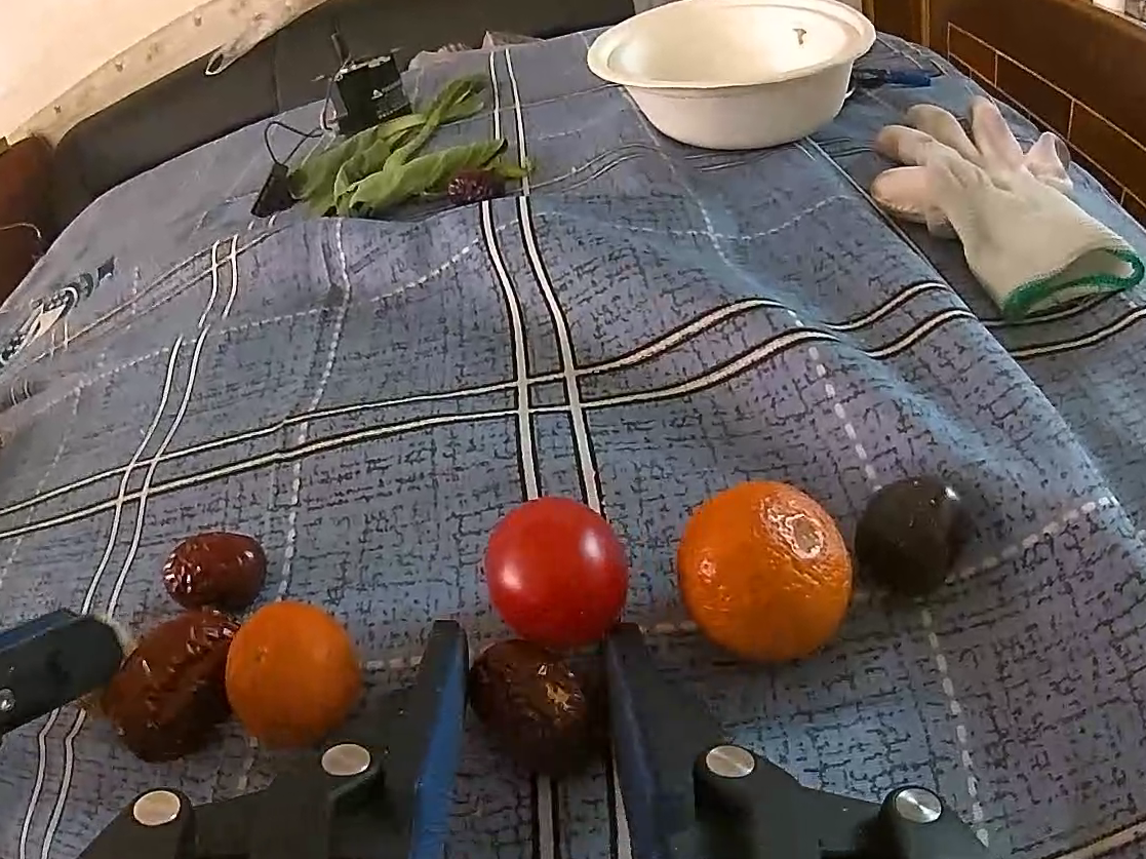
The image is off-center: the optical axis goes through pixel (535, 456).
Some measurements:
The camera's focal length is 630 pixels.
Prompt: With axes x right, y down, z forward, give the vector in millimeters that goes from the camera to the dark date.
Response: (1, 41, 110)

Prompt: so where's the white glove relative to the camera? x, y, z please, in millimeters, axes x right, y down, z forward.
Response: (172, -98, 167)

